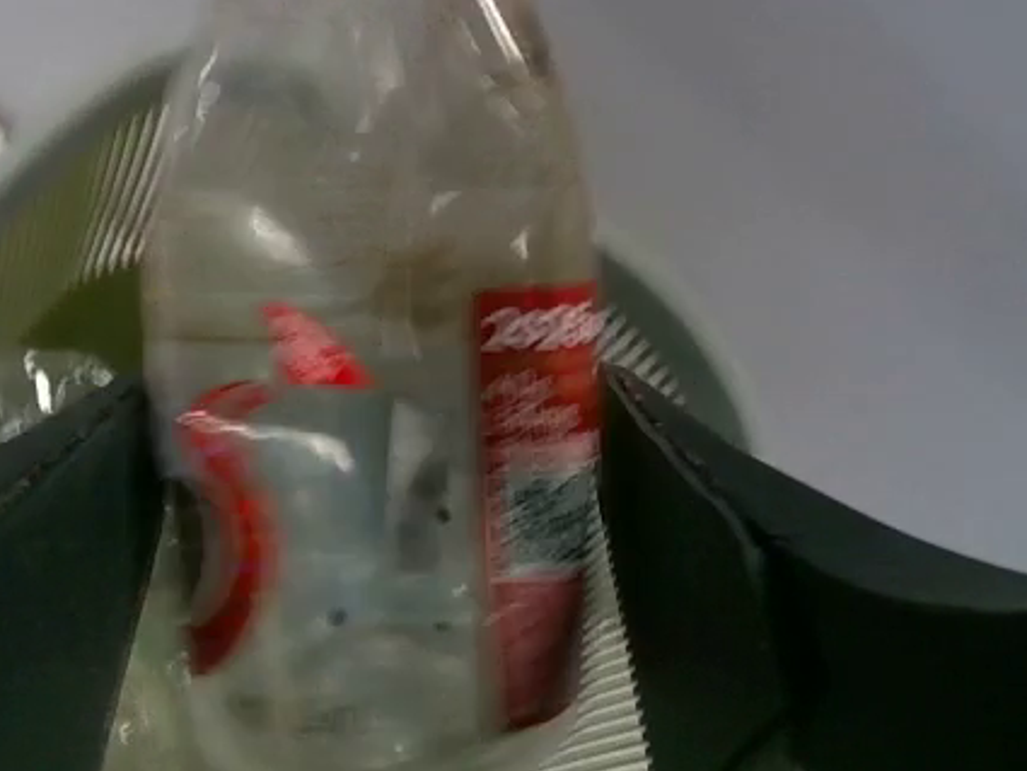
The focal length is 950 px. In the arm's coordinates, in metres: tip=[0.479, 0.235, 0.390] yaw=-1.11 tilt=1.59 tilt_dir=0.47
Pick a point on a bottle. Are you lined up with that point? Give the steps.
Bottle: pixel (370, 317)
Spot straight below the gripper: (383, 388)
Error right in the picture ≈ -0.012 m
Error up in the picture ≈ -0.006 m (measured in the arm's xy plane; from this camera angle, the point appears above the landing spot)
Picture right, in the arm's axes = (cos(yaw), sin(yaw)) = (cos(-1.11), sin(-1.11)) = (0.445, -0.896)
Picture up, in the arm's axes = (-sin(yaw), cos(yaw)) = (0.896, 0.445)
Move = error right × picture right + error up × picture up = -0.012 × (0.445, -0.896) + (-0.006) × (0.896, 0.445) = (-0.011, 0.008) m
New position = tip + move = (0.479, 0.235) + (-0.011, 0.008) = (0.468, 0.243) m
Length of the move = √((-0.011)² + 0.008²) = 0.014 m
Lined up (within 0.02 m)? 0.014 < 0.02, so yes
